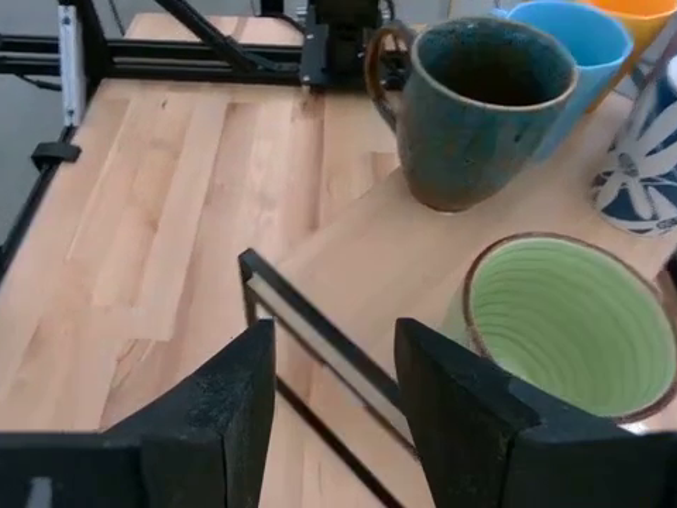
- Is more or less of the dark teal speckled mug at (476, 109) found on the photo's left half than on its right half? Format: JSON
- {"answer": "less"}
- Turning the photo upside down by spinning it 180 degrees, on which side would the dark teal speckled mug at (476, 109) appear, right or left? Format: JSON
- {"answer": "left"}
